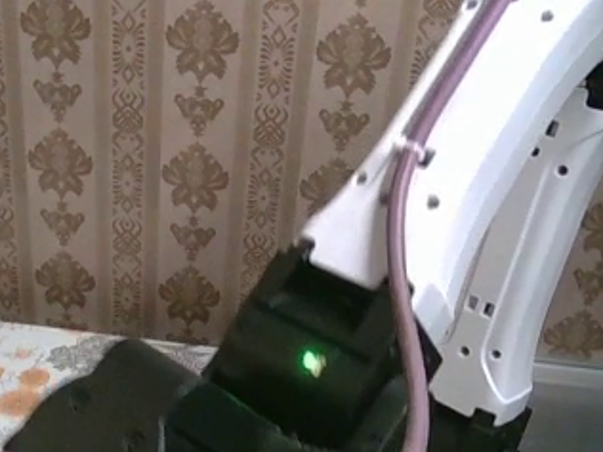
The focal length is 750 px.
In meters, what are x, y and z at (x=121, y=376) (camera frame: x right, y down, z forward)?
(-0.055, 0.046, 0.220)

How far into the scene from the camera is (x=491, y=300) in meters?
0.428

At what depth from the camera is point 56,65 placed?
2.383ft

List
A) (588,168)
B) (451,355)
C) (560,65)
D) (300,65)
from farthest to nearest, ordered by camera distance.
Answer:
(300,65), (451,355), (588,168), (560,65)

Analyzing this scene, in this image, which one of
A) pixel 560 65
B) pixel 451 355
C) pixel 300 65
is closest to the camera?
pixel 560 65

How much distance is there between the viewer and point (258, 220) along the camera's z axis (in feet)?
2.550

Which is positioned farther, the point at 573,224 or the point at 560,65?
the point at 573,224

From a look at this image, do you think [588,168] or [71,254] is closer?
[588,168]

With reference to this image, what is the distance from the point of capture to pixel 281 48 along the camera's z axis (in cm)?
71.3

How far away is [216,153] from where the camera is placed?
75.3 cm

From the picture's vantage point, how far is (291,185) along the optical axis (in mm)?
762

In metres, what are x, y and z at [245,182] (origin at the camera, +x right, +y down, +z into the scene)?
(-0.058, -0.043, 0.762)

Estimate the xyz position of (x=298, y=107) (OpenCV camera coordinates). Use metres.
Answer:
(-0.004, -0.112, 0.733)

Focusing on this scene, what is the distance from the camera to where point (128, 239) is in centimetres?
79.0

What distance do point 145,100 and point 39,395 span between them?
0.989 ft

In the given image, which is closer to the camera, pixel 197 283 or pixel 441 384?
pixel 441 384

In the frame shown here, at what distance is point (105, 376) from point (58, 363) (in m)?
0.518

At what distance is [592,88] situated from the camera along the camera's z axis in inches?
15.34

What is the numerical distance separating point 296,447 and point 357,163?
1.737 feet

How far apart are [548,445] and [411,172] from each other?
0.473 meters

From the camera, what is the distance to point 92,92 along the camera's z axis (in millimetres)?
734

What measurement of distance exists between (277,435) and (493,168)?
14.1 centimetres

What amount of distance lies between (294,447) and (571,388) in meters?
0.609
